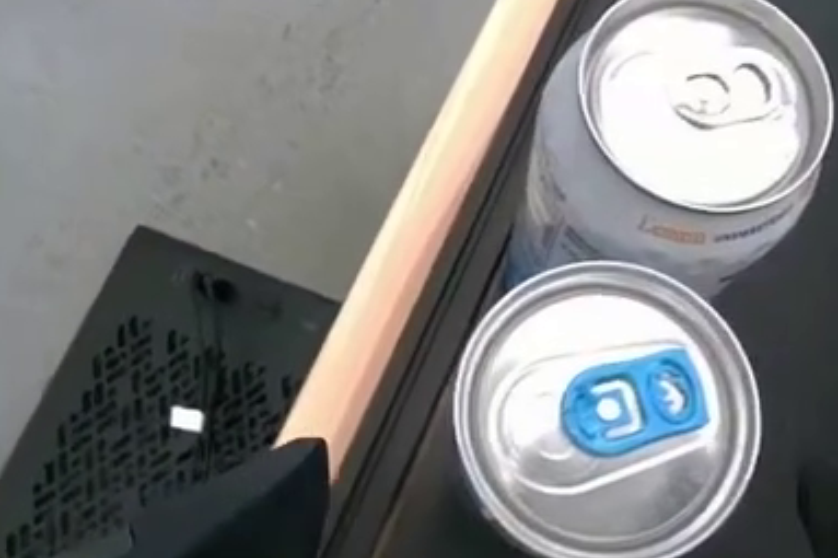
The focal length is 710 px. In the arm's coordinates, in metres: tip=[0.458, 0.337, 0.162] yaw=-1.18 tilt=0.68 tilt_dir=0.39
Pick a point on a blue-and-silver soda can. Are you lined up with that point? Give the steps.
Blue-and-silver soda can: pixel (607, 399)
Where the gripper would land, going straight down: (567, 481)
Offset right in the picture ≈ 0.007 m
Offset up in the picture ≈ 0.013 m
Picture right, in the arm's axes = (cos(yaw), sin(yaw)) = (cos(-1.18), sin(-1.18)) = (0.381, -0.925)
Picture up, in the arm's axes = (-sin(yaw), cos(yaw)) = (0.925, 0.381)
Move = offset right × picture right + offset up × picture up = 0.007 × (0.381, -0.925) + 0.013 × (0.925, 0.381) = (0.015, -0.002) m
Target = tip + move = (0.458, 0.337) + (0.015, -0.002) = (0.473, 0.335) m
Length of the move = √(0.015² + (-0.002)²) = 0.015 m
Lined up (within 0.02 m)? 0.015 < 0.02, so yes
